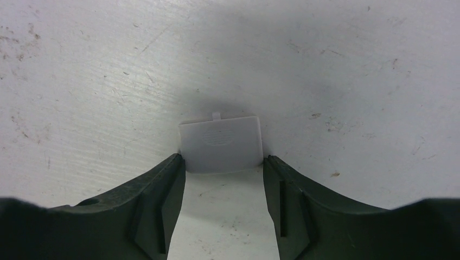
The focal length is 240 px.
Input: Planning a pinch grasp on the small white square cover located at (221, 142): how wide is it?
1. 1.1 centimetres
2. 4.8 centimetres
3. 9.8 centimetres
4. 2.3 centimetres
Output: 2. 4.8 centimetres
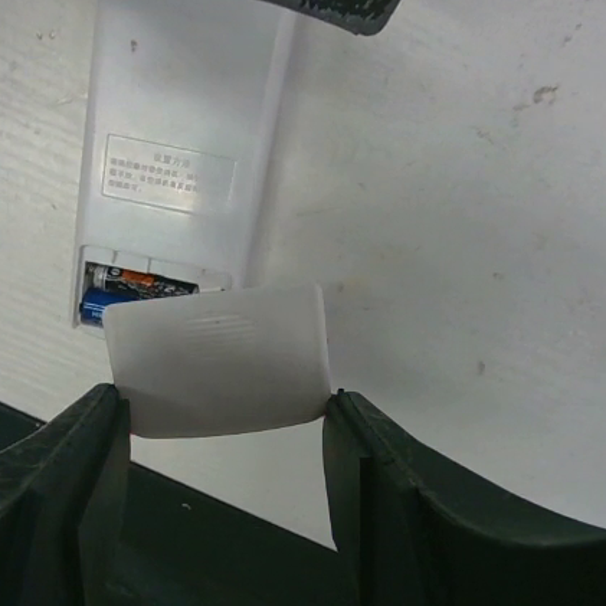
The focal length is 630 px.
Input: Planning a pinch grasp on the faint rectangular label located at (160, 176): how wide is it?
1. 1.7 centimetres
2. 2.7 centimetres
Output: 1. 1.7 centimetres
